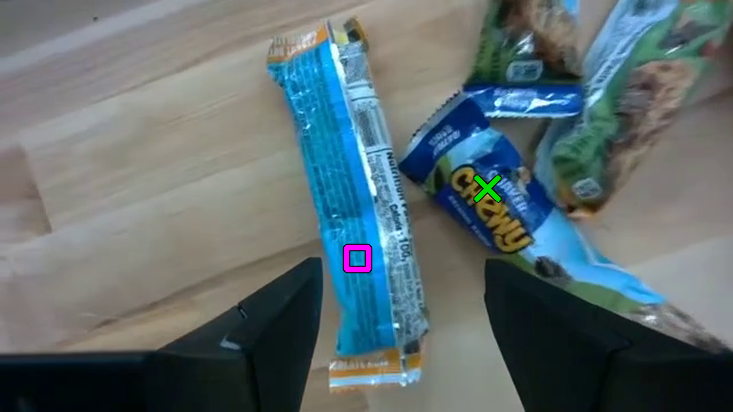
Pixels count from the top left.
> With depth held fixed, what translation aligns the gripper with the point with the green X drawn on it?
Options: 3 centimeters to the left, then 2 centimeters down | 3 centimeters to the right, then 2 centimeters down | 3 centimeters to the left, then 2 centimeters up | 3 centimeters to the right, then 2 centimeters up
3 centimeters to the right, then 2 centimeters up
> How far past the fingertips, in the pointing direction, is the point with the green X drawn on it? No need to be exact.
2 centimeters
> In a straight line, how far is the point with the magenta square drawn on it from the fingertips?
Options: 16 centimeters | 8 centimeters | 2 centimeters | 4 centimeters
2 centimeters
